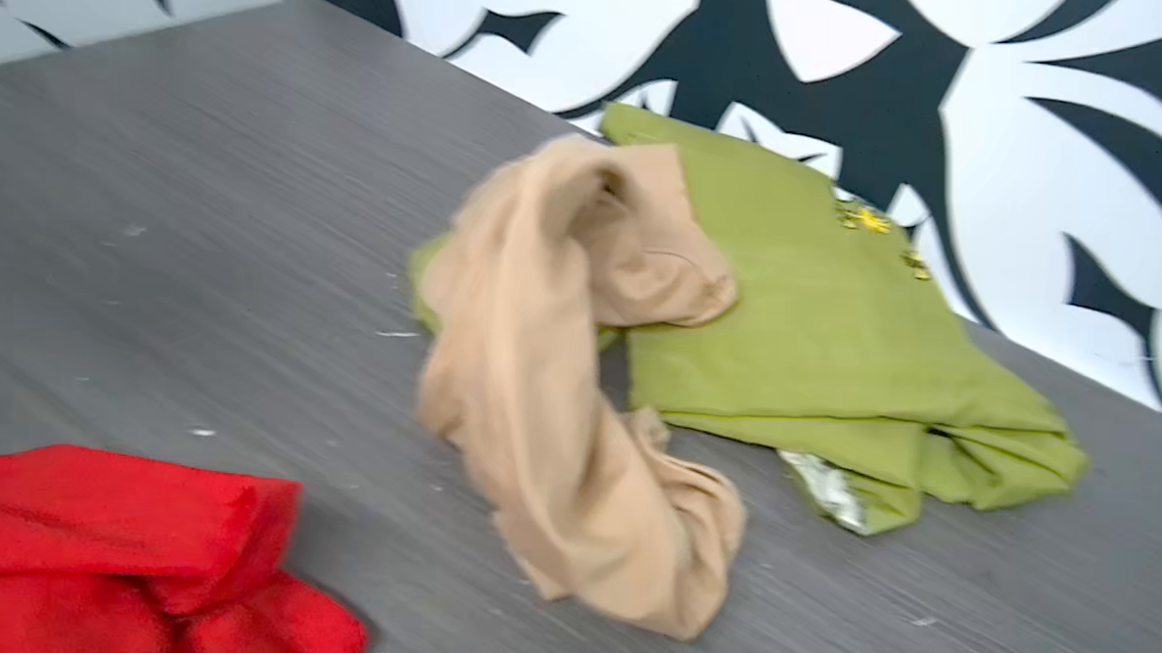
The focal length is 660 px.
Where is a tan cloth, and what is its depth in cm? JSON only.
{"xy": [577, 248], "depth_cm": 29.1}
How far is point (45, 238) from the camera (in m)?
0.405
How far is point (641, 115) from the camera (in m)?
0.588
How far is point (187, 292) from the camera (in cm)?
39.5
